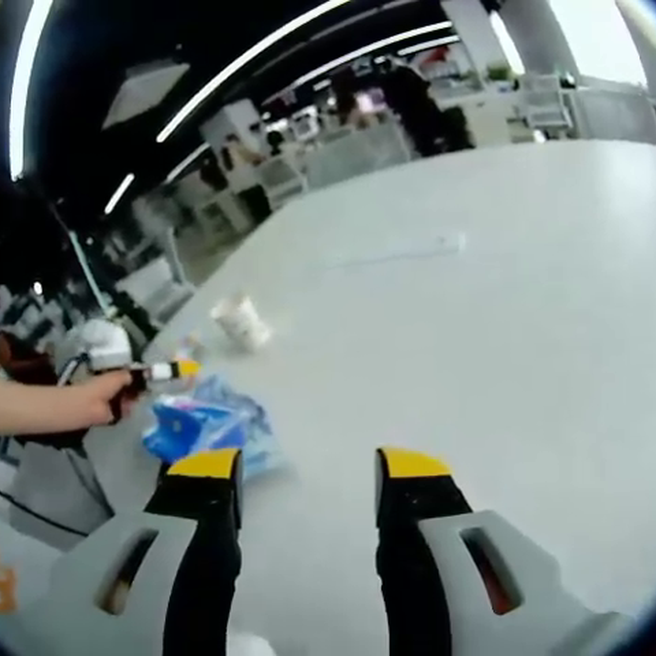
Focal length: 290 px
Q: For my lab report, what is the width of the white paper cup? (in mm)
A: 56 millimetres
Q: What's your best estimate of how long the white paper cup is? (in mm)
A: 96 millimetres
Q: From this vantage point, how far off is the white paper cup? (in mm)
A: 412 millimetres
